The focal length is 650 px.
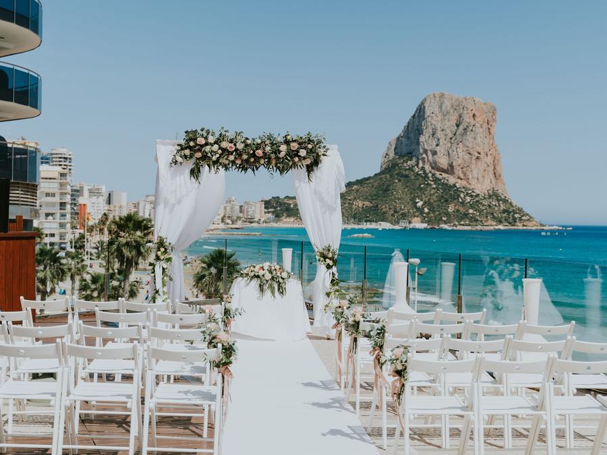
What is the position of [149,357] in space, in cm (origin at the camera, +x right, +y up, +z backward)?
(-106, -90, -455)

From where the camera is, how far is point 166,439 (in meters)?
5.05

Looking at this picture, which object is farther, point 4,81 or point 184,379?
point 4,81

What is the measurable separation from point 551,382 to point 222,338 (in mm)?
2238

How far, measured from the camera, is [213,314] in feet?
20.3

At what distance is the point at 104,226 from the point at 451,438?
76.9 metres

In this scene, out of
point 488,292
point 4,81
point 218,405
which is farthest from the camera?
point 4,81

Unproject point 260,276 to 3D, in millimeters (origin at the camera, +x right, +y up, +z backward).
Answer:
(-604, -686, -9267)

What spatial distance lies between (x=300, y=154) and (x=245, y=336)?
2.78m

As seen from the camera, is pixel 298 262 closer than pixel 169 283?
No

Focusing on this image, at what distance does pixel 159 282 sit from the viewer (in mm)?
9772

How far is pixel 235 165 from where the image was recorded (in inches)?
385

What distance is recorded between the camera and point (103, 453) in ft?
15.2

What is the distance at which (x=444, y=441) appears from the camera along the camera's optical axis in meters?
4.91

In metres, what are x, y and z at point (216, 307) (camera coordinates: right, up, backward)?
(-0.98, -0.90, -7.40)

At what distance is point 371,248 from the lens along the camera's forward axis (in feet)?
38.8

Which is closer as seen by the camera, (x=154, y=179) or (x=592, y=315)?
(x=592, y=315)

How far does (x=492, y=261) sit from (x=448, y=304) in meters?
0.99

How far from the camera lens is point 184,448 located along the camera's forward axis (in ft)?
15.3

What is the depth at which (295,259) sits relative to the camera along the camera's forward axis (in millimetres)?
12288

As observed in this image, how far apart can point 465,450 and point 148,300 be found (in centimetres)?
698

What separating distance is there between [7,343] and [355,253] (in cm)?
735

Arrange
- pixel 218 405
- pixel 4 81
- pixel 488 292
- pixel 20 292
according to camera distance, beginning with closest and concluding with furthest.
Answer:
pixel 218 405 < pixel 488 292 < pixel 20 292 < pixel 4 81
